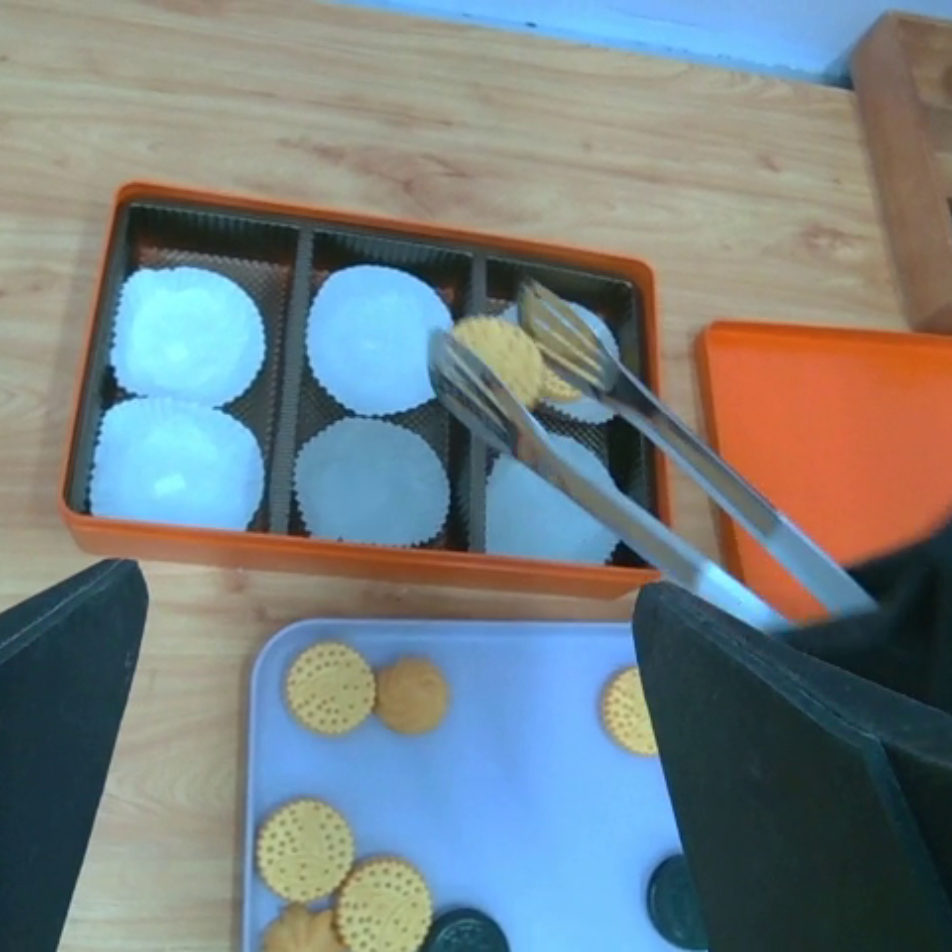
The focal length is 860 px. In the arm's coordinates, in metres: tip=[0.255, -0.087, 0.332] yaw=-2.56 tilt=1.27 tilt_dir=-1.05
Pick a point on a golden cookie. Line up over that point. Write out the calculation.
Golden cookie: at (308, 847)
Going straight down, the gripper lands at: (270, 751)
Error right in the picture ≈ 0.020 m
Error up in the picture ≈ -0.046 m
Picture right, in the arm's axes = (cos(yaw), sin(yaw)) = (cos(-2.56), sin(-2.56)) = (-0.836, -0.549)
Picture up, in the arm's axes = (-sin(yaw), cos(yaw)) = (0.549, -0.836)
Move = error right * picture right + error up * picture up = 0.020 * (-0.836, -0.549) + (-0.046) * (0.549, -0.836) = (-0.042, 0.027) m
Goal = tip + move = (0.255, -0.087) + (-0.042, 0.027) = (0.213, -0.060) m
Distance to move = sqrt((-0.042)^2 + 0.027^2) = 0.050 m
Lined up already (within 0.02 m)? 0.050 >= 0.02, so no
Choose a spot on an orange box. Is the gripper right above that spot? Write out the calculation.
Orange box: at (266, 242)
Going straight down, the gripper lands at: (270, 751)
Error right in the picture ≈ -0.026 m
Error up in the picture ≈ 0.281 m
Picture right, in the arm's axes = (cos(yaw), sin(yaw)) = (cos(-2.56), sin(-2.56)) = (-0.836, -0.549)
Picture up, in the arm's axes = (-sin(yaw), cos(yaw)) = (0.549, -0.836)
Move = error right * picture right + error up * picture up = -0.026 * (-0.836, -0.549) + 0.281 * (0.549, -0.836) = (0.176, -0.221) m
Goal = tip + move = (0.255, -0.087) + (0.176, -0.221) = (0.431, -0.308) m
Distance to move = sqrt(0.176^2 + (-0.221)^2) = 0.283 m
Lined up (within 0.02 m)? 0.283 >= 0.02, so no
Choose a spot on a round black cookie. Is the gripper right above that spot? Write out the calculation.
Round black cookie: at (669, 897)
Going straight down, the gripper lands at: (270, 751)
Error right in the picture ≈ 0.211 m
Error up in the picture ≈ -0.067 m
Picture right, in the arm's axes = (cos(yaw), sin(yaw)) = (cos(-2.56), sin(-2.56)) = (-0.836, -0.549)
Picture up, in the arm's axes = (-sin(yaw), cos(yaw)) = (0.549, -0.836)
Move = error right * picture right + error up * picture up = 0.211 * (-0.836, -0.549) + (-0.067) * (0.549, -0.836) = (-0.213, -0.060) m
Goal = tip + move = (0.255, -0.087) + (-0.213, -0.060) = (0.042, -0.147) m
Distance to move = sqrt((-0.213)^2 + (-0.060)^2) = 0.221 m
Lined up (within 0.02 m)? 0.221 >= 0.02, so no
